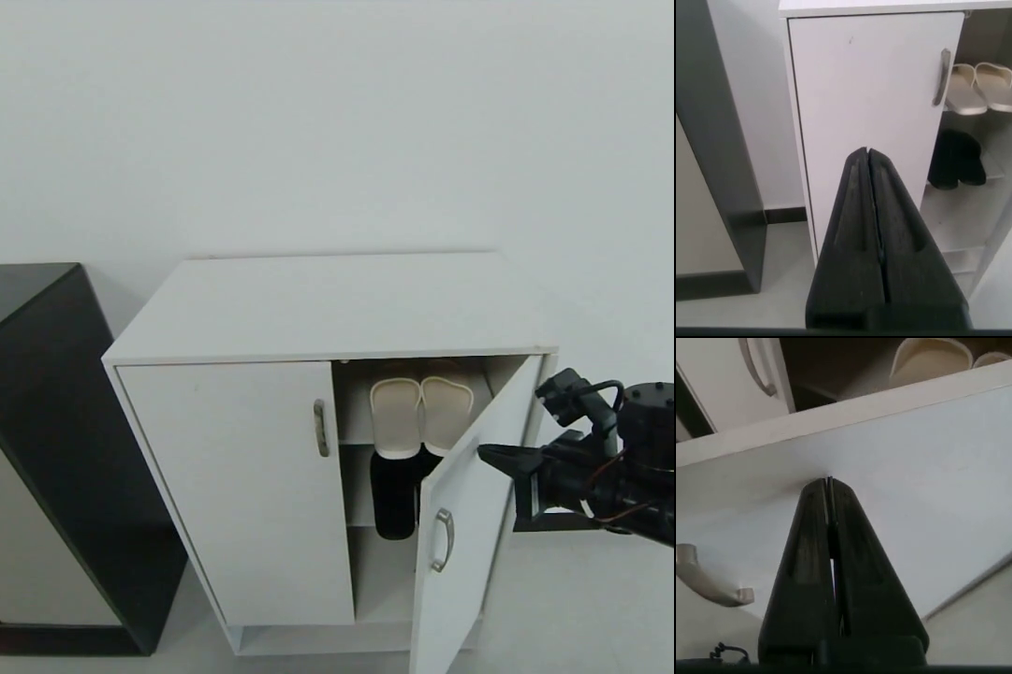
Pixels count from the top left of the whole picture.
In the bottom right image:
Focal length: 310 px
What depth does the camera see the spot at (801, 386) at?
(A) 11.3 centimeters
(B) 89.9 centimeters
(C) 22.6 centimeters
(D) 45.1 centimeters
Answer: D
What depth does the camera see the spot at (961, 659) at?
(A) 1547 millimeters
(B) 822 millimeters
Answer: B
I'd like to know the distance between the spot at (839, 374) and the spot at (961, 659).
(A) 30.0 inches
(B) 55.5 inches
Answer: A
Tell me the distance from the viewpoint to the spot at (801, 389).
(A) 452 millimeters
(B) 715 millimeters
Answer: A
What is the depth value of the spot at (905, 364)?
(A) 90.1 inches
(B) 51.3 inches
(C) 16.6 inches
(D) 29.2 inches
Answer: C
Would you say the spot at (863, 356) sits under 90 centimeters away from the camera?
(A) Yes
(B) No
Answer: A
